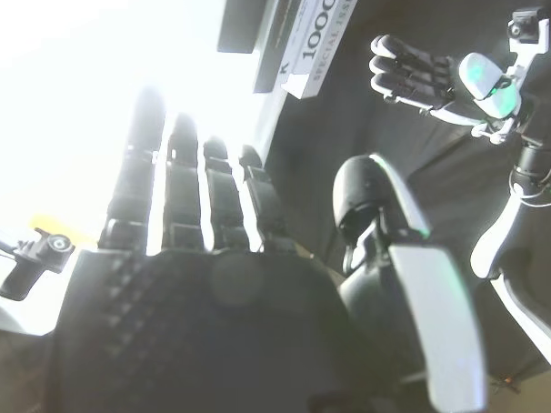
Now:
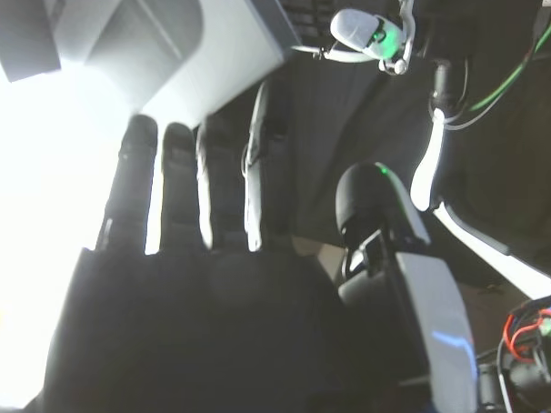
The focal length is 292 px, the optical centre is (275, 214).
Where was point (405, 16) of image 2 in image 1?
[521, 91]
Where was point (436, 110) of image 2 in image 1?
[516, 185]
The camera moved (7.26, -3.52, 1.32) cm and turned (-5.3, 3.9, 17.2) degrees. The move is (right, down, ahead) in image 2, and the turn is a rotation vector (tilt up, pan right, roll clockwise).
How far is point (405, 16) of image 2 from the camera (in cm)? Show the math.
Match in image 1: (521, 91)
Lens distortion: too large to triangulate
Depth: about 36.2 cm
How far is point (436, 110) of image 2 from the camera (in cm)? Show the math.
Match in image 1: (516, 185)
Lens distortion: too large to triangulate
Depth: about 46.0 cm
